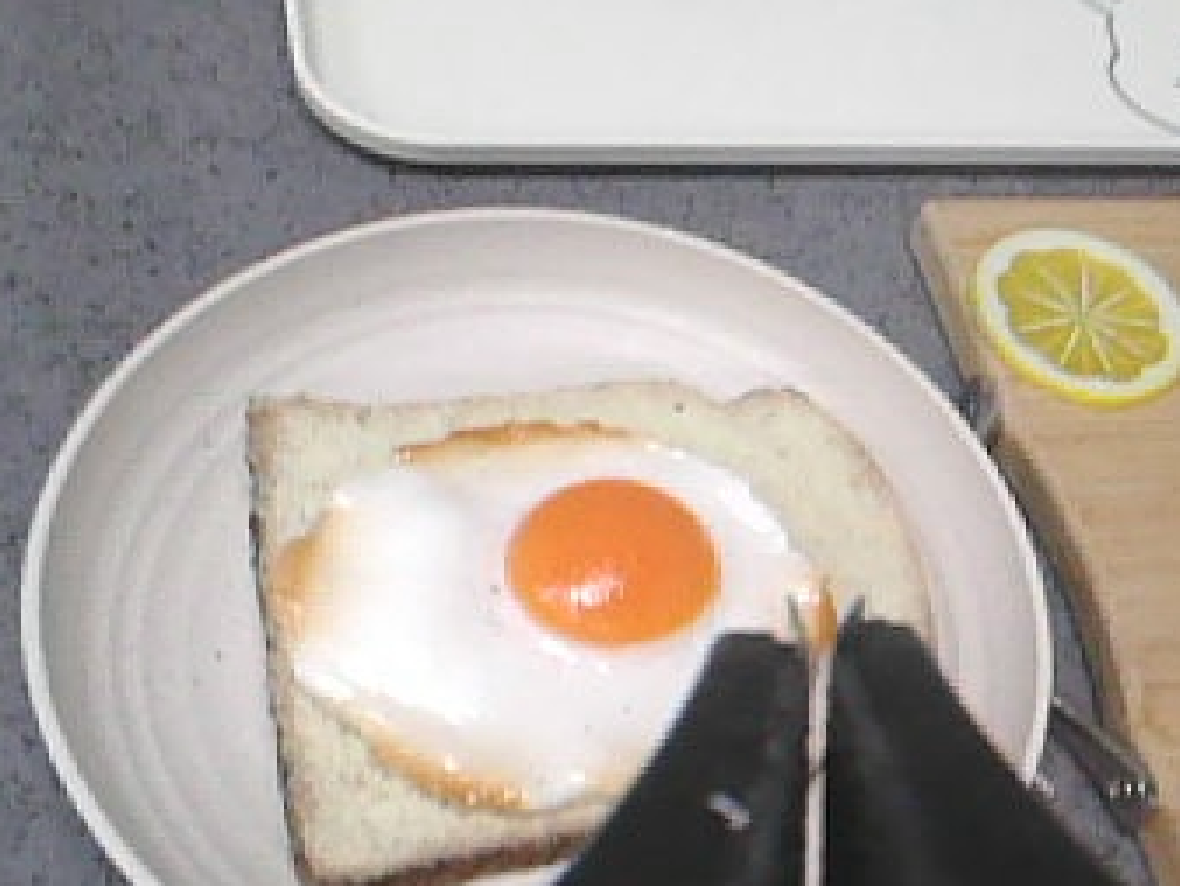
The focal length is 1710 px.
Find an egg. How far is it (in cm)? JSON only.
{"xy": [509, 600], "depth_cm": 33.0}
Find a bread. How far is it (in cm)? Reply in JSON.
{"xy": [369, 835], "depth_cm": 30.1}
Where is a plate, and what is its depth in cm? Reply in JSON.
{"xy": [439, 302], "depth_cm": 39.4}
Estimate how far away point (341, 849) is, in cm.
29.9
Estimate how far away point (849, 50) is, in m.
0.514
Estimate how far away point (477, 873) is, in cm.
31.2
